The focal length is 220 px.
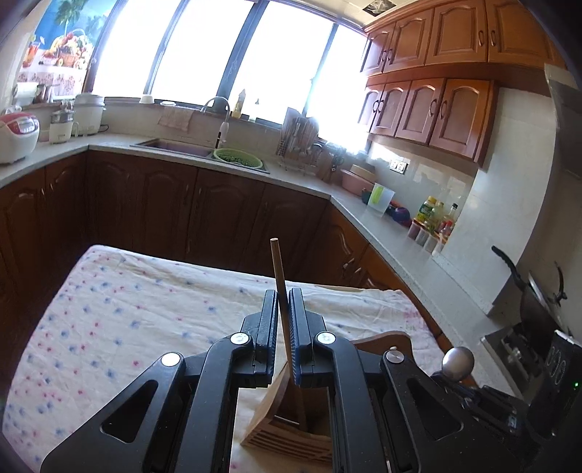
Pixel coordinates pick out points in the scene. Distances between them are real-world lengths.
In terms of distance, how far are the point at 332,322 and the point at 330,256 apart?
0.69m

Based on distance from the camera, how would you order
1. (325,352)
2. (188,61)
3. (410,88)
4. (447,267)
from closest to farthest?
(325,352), (447,267), (410,88), (188,61)

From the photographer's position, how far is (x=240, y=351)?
7.8cm

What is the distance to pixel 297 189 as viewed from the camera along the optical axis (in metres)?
1.16

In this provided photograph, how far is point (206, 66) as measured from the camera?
131.8cm

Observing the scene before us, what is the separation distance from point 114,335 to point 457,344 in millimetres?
663

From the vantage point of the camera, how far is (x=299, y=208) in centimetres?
120.6

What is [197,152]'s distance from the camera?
1301 mm

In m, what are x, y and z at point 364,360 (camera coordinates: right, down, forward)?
(0.034, 0.049, 0.076)

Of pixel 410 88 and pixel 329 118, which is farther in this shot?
pixel 329 118

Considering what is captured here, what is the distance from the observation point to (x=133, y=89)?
49.18 inches

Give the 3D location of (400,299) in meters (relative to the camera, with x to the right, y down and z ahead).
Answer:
(0.326, 0.164, 0.530)

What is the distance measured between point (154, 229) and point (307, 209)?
0.87m

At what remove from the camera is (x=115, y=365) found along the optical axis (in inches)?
7.43

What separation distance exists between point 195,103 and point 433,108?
63.86 inches

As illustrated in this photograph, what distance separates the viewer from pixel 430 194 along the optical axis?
3.607 ft

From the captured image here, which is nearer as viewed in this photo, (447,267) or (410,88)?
(447,267)

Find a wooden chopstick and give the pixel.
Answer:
(279, 276)
